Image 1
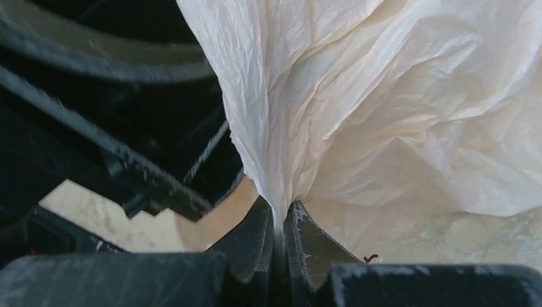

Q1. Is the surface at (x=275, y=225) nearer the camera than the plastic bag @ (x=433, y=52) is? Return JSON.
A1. {"answer": true}

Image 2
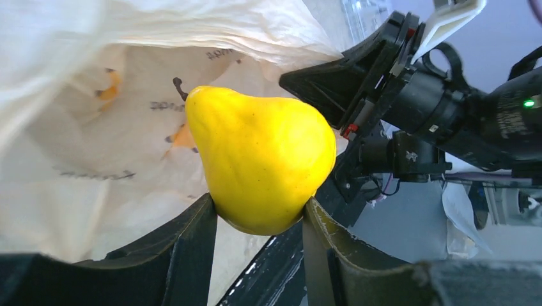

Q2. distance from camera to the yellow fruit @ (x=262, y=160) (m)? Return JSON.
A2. {"answer_m": 0.114}

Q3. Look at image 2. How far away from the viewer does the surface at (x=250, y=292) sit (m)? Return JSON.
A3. {"answer_m": 0.353}

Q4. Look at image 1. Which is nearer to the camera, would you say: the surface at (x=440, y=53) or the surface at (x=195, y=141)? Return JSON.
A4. {"answer": "surface at (x=195, y=141)"}

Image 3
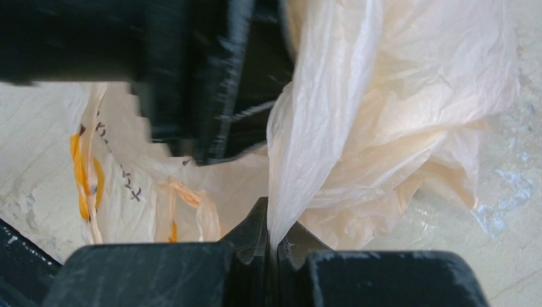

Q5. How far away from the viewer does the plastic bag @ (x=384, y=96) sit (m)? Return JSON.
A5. {"answer_m": 0.196}

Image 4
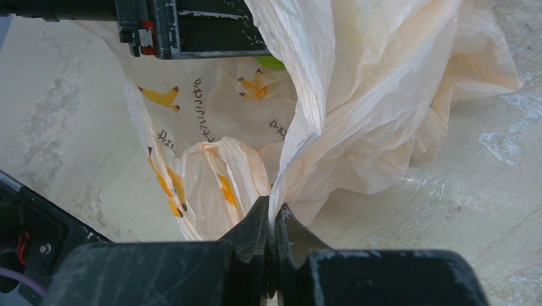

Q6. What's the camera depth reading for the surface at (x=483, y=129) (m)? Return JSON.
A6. {"answer_m": 0.231}

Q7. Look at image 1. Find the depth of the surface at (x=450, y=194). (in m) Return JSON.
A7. {"answer_m": 0.223}

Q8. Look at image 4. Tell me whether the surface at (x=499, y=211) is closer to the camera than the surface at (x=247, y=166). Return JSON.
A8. {"answer": false}

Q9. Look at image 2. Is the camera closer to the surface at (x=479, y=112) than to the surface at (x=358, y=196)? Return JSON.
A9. {"answer": true}

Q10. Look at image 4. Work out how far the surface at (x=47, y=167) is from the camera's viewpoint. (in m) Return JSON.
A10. {"answer_m": 0.412}

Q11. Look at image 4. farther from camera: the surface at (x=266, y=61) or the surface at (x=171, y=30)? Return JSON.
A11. {"answer": "surface at (x=266, y=61)"}

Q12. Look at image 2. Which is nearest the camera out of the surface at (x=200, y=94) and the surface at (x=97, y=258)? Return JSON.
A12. {"answer": "surface at (x=200, y=94)"}

